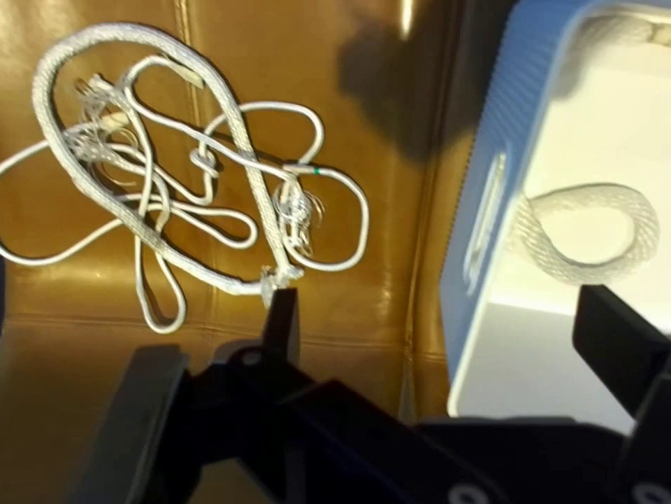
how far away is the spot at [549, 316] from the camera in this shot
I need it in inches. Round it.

19

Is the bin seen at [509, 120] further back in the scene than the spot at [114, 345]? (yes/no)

no

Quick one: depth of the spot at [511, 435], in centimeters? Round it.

9

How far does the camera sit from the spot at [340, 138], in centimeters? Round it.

45

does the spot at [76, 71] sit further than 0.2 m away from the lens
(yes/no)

yes

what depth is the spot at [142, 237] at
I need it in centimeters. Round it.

50

